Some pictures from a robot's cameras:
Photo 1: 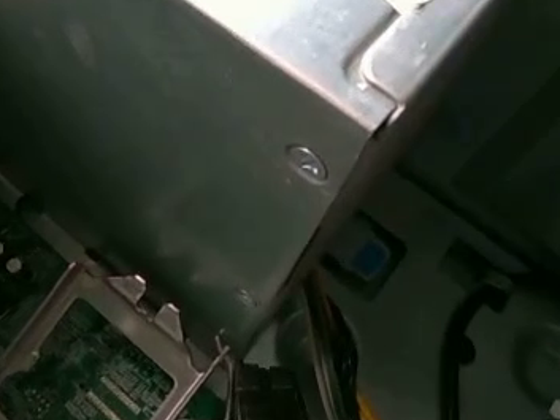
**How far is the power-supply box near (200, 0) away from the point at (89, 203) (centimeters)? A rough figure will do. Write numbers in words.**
eleven centimetres

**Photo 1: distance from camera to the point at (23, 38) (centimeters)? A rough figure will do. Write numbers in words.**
eleven centimetres

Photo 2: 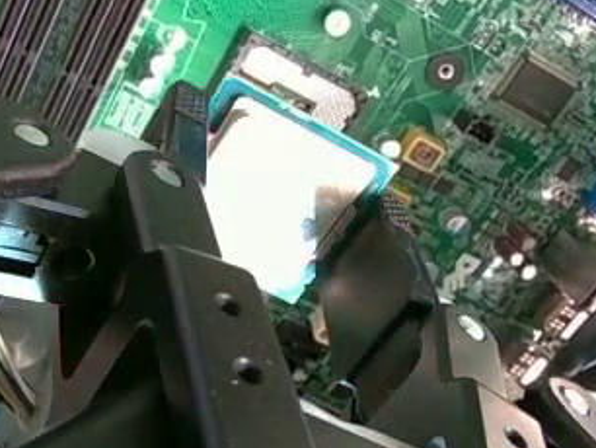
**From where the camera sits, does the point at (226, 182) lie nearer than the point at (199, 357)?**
no

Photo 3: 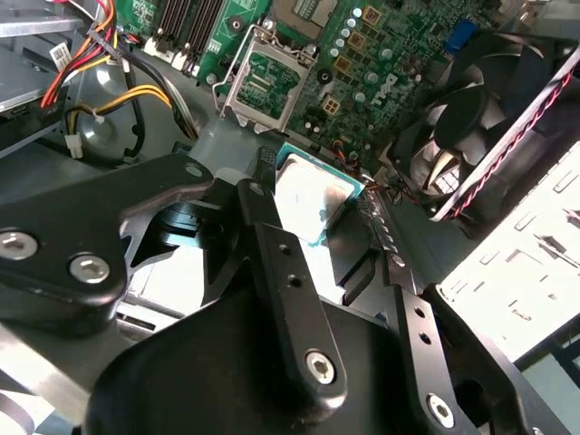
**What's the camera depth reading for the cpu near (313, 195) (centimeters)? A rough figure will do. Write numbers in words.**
fifteen centimetres

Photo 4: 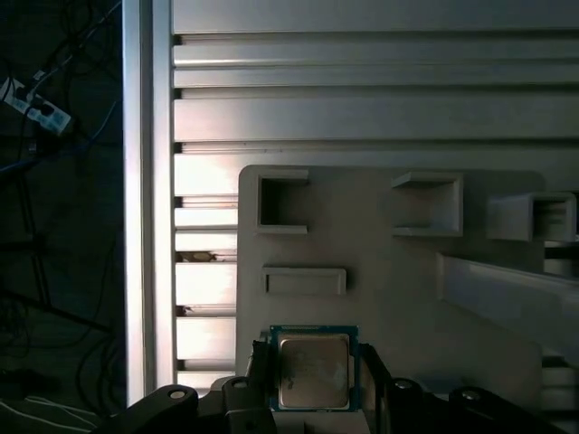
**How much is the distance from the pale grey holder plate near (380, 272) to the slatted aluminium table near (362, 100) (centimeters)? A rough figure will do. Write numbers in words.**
twelve centimetres

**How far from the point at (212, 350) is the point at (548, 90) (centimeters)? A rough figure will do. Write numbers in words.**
thirty-one centimetres

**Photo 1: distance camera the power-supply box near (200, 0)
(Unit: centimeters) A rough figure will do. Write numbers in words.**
seven centimetres

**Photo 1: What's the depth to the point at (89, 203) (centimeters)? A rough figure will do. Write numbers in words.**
seventeen centimetres

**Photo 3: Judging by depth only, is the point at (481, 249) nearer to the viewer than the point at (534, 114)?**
no

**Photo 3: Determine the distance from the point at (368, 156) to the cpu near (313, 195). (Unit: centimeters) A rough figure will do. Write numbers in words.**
seventeen centimetres

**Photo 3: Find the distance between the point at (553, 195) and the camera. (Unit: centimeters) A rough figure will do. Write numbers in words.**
fifteen centimetres

